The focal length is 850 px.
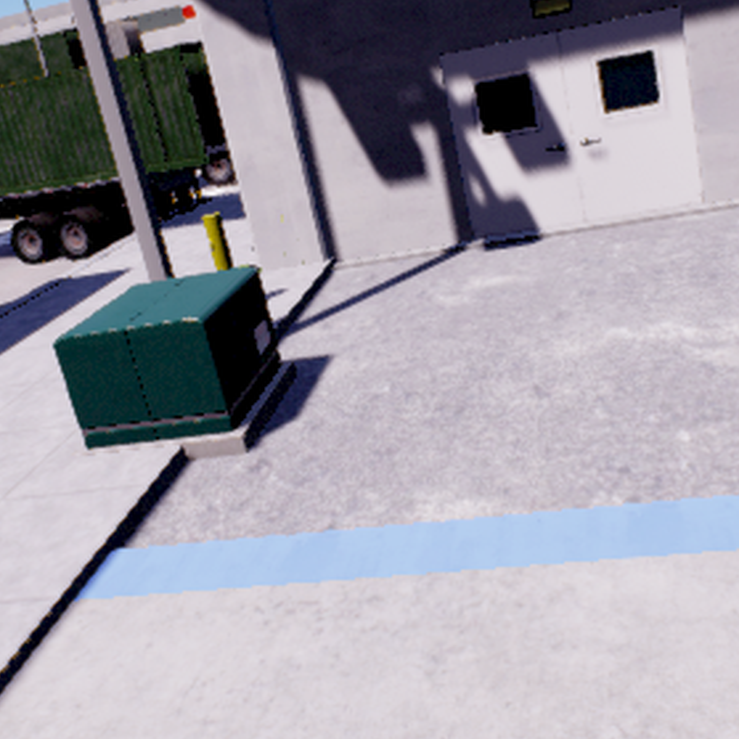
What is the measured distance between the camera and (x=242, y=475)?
6551mm

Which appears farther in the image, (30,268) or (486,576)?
(30,268)

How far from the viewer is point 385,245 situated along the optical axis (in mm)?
11537

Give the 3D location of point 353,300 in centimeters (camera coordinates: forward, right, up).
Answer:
(1009, -18, 87)

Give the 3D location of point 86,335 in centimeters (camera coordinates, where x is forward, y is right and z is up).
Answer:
(679, -224, 31)

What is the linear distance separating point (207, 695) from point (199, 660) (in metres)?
0.27

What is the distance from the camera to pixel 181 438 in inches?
276

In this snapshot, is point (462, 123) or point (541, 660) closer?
point (541, 660)

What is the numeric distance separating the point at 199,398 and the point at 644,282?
461 centimetres

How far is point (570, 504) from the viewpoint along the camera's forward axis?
5.24 meters

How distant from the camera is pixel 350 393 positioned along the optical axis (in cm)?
754

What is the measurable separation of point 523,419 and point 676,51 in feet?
20.1

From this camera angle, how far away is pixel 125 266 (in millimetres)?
14200

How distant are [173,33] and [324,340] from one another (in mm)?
65675

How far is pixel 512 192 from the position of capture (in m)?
11.0

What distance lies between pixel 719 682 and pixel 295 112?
8.93 metres

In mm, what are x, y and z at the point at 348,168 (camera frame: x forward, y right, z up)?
(11190, -283, 2756)

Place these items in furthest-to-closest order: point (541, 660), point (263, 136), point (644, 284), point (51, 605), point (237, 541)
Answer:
point (263, 136)
point (644, 284)
point (237, 541)
point (51, 605)
point (541, 660)

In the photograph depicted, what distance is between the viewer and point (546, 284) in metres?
9.11

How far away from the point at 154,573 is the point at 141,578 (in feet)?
0.27

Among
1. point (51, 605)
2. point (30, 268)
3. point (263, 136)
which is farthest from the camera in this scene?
point (30, 268)

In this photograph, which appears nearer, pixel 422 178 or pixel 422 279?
pixel 422 279

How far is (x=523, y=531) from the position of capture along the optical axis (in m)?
5.03
